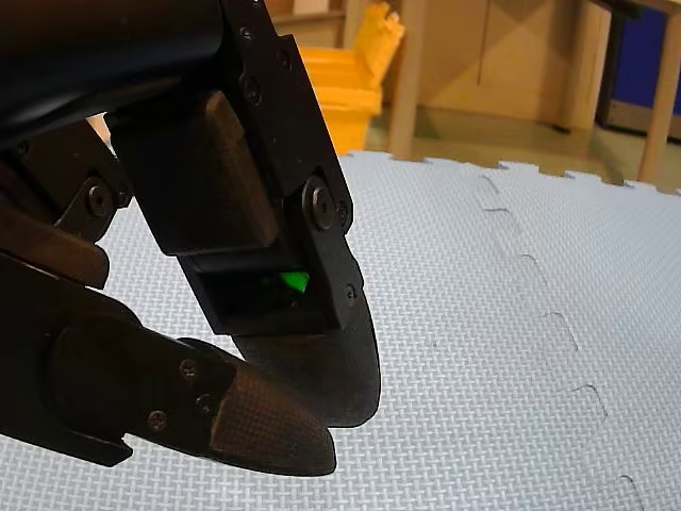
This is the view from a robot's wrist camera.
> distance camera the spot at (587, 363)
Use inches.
12.4 inches.
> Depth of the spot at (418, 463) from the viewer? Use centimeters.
Looks like 26.4 centimeters.
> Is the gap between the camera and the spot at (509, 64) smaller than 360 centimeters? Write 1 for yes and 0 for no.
1
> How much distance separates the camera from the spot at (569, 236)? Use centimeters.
Somewhere near 41.7 centimeters.
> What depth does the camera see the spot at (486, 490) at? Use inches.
That's 10.0 inches.
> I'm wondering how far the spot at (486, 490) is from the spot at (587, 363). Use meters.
Straight line: 0.100 meters.
